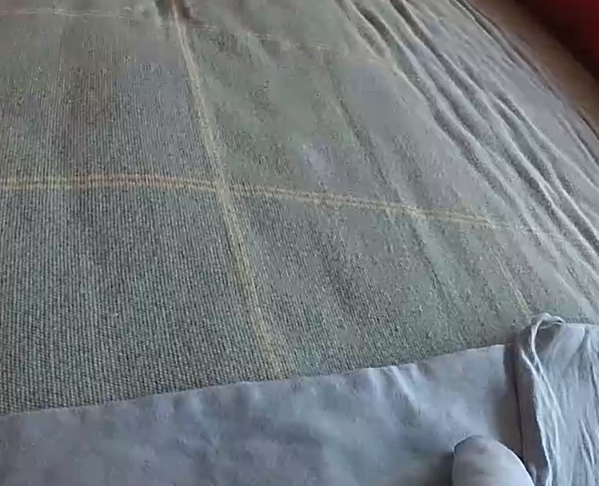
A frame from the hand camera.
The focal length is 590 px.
3D dist the point at <362, 71> to the point at <469, 376>:
25.1 cm.
the point at <483, 412> depth from viewpoint:
22.5 cm.
spatial distance the point at <309, 215> to the point at <302, 131>:
7.1 cm.
more distant: the point at <469, 376> or the point at <309, 215>:
The point at <309, 215>.
